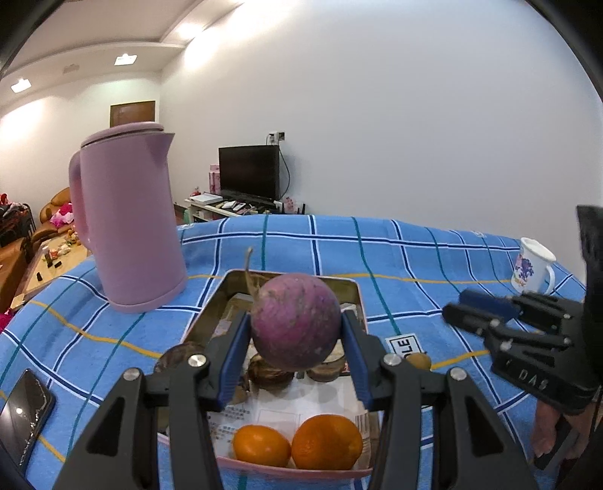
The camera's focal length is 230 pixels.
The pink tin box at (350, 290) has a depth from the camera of 0.252 m.
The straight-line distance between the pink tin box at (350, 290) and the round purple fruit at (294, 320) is 0.169 m.
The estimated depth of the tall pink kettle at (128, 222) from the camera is 0.207 m.
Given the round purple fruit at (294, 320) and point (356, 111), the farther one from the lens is point (356, 111).
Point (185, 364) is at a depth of 0.071 m.
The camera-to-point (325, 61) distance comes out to 1.192 m.
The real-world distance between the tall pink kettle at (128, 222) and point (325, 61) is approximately 1.734 m.
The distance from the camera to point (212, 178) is 2.231 m.
